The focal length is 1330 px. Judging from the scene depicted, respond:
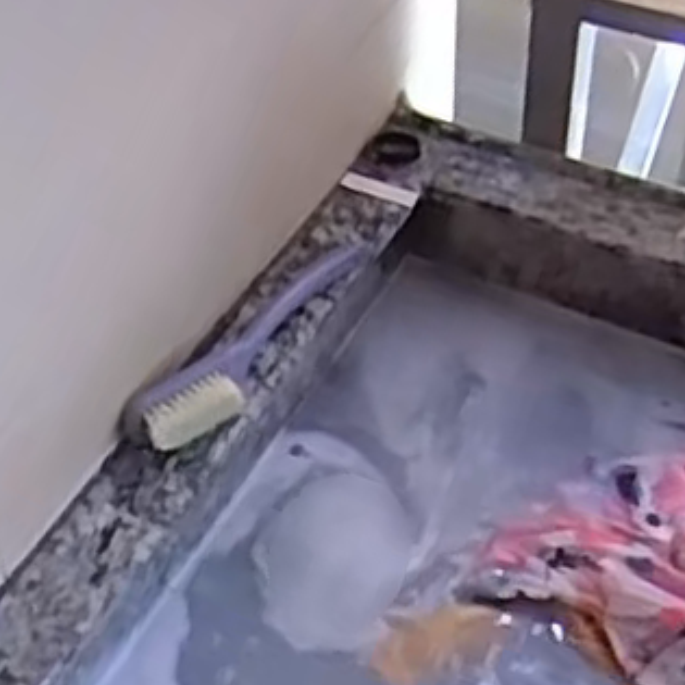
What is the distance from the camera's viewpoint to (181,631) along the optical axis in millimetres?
894

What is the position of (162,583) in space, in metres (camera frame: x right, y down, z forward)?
(-0.122, 0.162, 0.902)

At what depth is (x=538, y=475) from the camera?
0.961 metres

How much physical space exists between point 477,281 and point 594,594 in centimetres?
31.9

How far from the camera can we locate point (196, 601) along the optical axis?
0.925m

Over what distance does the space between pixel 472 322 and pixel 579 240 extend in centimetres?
11.1

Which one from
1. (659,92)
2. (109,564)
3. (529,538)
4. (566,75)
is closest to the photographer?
(109,564)

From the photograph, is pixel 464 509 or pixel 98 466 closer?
pixel 98 466

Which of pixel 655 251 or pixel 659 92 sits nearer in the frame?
pixel 655 251

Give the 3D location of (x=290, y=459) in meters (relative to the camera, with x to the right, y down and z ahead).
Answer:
(-0.039, 0.086, 0.982)

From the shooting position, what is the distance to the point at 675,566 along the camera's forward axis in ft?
2.793

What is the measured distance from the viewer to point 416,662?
35.71 inches

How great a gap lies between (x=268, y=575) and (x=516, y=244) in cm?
33.4

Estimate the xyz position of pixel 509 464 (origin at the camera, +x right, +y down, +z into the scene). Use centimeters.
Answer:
(12.2, 8.8, 98.6)

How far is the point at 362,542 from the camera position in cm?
96.0

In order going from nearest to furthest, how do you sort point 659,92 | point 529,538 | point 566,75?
point 529,538
point 566,75
point 659,92

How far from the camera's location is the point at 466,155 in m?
1.039

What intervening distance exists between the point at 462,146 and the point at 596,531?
318 mm

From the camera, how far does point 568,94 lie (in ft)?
3.452

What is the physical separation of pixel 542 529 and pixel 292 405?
0.205 metres

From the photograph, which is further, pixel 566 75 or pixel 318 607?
pixel 566 75

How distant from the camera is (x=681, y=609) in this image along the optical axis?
0.841 m

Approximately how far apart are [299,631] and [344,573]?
0.185 ft
